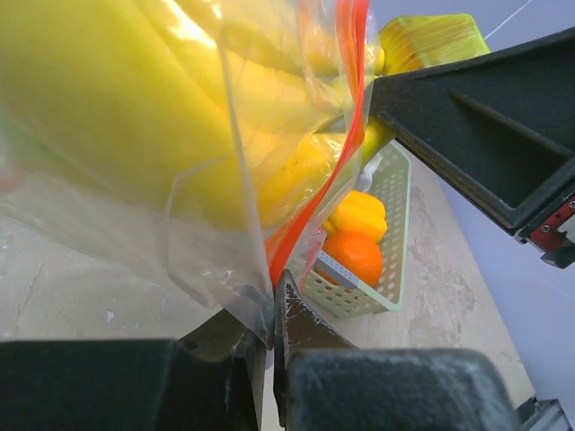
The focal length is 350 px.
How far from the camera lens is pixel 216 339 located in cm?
7.9

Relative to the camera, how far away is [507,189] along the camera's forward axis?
0.342 ft

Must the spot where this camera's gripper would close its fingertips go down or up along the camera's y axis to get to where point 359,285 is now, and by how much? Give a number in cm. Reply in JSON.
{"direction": "down", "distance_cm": 4.2}

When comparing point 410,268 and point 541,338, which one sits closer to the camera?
point 410,268

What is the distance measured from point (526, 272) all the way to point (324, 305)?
51.0 cm

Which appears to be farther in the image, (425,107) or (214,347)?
(425,107)

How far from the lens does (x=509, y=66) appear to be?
117 mm

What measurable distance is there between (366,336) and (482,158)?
0.370m

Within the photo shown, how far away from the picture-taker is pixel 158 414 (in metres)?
0.034

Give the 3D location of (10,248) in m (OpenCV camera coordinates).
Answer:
(-0.212, 0.022, 0.260)

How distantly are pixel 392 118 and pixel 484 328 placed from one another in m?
0.628

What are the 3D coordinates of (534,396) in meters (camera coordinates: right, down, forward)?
(0.440, 0.323, 0.628)

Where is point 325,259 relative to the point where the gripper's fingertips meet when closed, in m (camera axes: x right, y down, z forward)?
(0.040, 0.014, 0.182)

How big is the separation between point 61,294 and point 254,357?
0.243 metres

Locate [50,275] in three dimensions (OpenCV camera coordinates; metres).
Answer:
(-0.187, 0.044, 0.267)

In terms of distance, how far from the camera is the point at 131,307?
0.292 meters

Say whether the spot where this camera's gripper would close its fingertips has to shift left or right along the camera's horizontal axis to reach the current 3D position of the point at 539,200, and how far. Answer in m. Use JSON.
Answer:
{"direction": "right", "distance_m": 0.079}

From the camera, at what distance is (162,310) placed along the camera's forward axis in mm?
306

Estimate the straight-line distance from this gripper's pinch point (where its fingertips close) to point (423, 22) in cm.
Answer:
12.7

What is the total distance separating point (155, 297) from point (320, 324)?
25.5cm

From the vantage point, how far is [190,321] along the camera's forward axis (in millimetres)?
315

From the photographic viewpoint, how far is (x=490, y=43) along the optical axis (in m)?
0.781

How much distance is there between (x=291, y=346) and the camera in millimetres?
75

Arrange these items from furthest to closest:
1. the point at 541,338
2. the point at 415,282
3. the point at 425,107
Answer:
the point at 541,338 > the point at 415,282 > the point at 425,107

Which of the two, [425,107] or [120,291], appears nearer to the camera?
[425,107]

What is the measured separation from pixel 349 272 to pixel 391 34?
23.5 centimetres

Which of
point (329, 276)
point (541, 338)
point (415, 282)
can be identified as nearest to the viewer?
point (329, 276)
